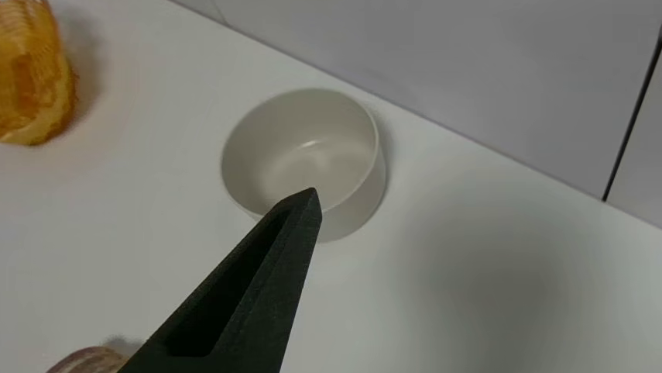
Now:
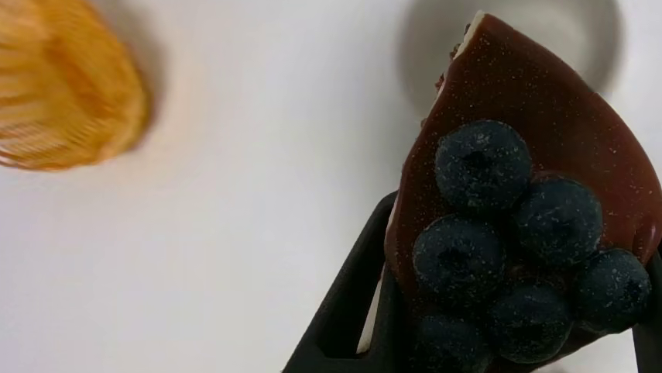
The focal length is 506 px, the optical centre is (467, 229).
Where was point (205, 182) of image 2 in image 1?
[76, 185]
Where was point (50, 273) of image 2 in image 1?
out of view
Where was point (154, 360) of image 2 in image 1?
out of view
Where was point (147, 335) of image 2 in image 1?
out of view
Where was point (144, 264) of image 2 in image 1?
out of view
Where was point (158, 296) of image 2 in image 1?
out of view
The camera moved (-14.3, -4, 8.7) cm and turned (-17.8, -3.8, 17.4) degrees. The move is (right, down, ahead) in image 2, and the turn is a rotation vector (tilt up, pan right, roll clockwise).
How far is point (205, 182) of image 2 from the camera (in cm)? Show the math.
Match in image 1: (76, 185)
Lens distortion: small
Corrected for the turn = (76, 185) rotated by (17.8, 3.8, -17.4) degrees = (94, 144)
Shift in x = 94 − 205 = -111 px
Pixels from centre = 94 − 467 = -373 px
Depth = (focal length × move right − pixels from centre × move ahead) / shift = (506 × (-14.3) − (-373) × 8.7) / (-111) = (-7235.8 − (-3245.1)) / (-111) = -3990.7 / (-111) = 36.0 cm
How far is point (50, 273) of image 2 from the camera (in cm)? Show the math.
Match in image 1: out of view, so can't triangulate
Estimated depth ≈ 36.0 cm
